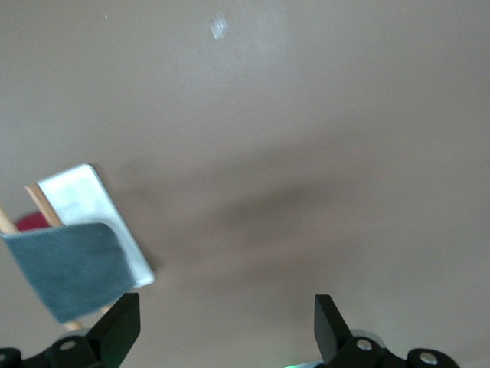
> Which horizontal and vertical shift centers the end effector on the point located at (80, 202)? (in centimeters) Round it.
Left 28 centimetres, up 1 centimetre
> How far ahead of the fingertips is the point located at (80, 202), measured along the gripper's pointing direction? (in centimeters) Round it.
35 centimetres
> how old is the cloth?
Can't tell the cloth's age from a photo.
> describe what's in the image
Two black gripper fingers over a plain grey-brown surface, with a blue-grey cloth, wooden sticks, a pale flat panel and something red bunched together at the left.
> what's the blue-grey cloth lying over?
wooden sticks and a pale flat panel
